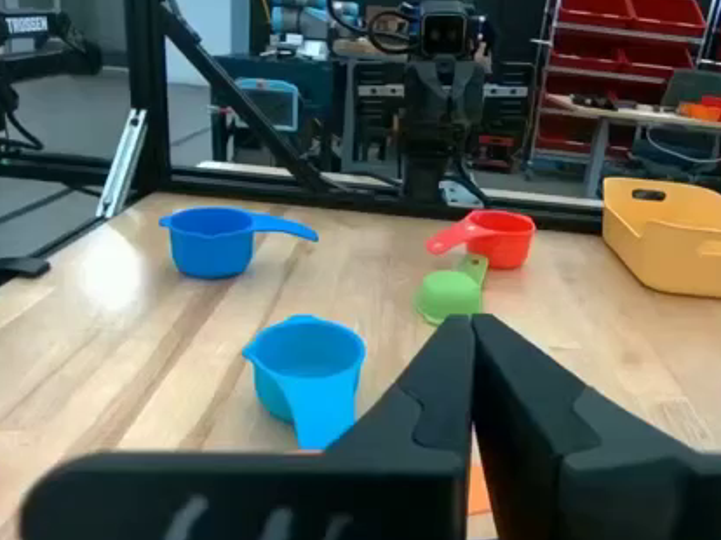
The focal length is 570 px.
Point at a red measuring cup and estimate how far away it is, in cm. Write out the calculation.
Position in the image: (497, 230)
Opposite edges: (450, 227), (530, 246)
Apparent size = sqrt((530 - 450)^2 + (246 - 227)^2) = 82 px
Actual size: about 8.9 cm
Depth = focal length * actual size / apparent size = 570 * 8.9 / 82 = 61.9 cm
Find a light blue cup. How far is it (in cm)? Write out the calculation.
Position in the image: (307, 352)
Opposite edges: (269, 412), (356, 332)
Apparent size = sqrt((356 - 269)^2 + (412 - 332)^2) = 118 px
Actual size: about 7.5 cm
Depth = focal length * actual size / apparent size = 570 * 7.5 / 118 = 36.2 cm
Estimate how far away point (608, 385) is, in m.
0.42
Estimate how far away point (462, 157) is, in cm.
76.9
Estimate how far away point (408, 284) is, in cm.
55.4
